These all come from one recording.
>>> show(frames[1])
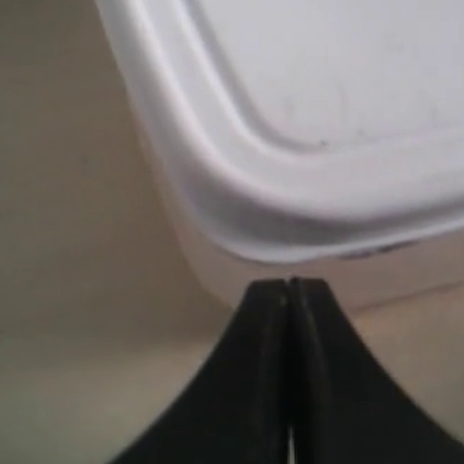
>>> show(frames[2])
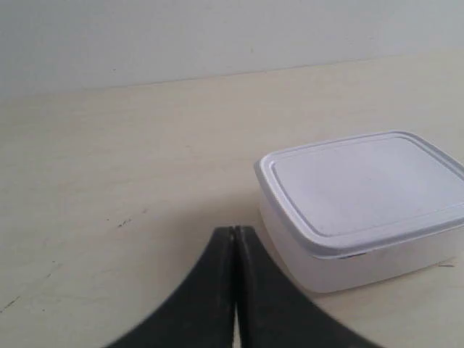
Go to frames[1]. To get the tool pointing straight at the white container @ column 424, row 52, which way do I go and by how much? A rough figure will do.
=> right 2cm; up 4cm
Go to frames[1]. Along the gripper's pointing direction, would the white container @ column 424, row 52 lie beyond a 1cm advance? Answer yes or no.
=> yes
